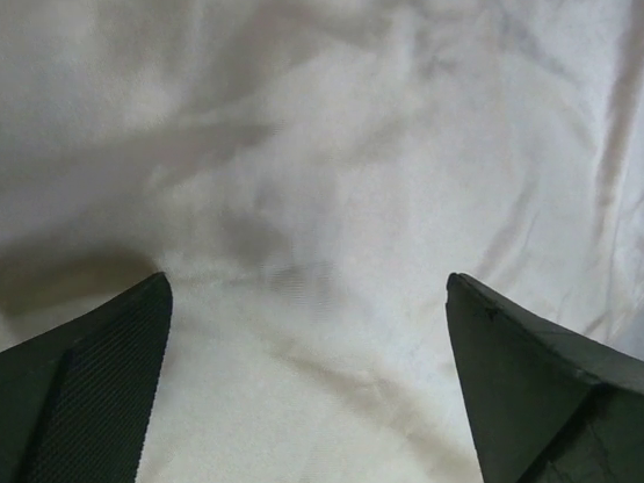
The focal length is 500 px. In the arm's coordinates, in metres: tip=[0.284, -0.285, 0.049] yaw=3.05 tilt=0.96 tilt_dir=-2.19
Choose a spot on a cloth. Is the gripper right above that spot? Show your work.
Cloth: pixel (305, 123)
Where the gripper would land: (251, 269)
Error right in the image ≈ 0.021 m
Error up in the image ≈ 0.052 m
Image right, in the arm's axes = (cos(yaw), sin(yaw)) = (cos(3.05), sin(3.05)) = (-0.996, 0.091)
Image up, in the arm's axes = (-sin(yaw), cos(yaw)) = (-0.091, -0.996)
Move = error right × image right + error up × image up = 0.021 × (-0.996, 0.091) + 0.052 × (-0.091, -0.996) = (-0.026, -0.050) m
New position = tip + move = (0.284, -0.285) + (-0.026, -0.050) = (0.258, -0.335) m
Distance to move = √((-0.026)² + (-0.050)²) = 0.056 m
Lined up (within 0.02 m)? 0.056 ≥ 0.02, so no
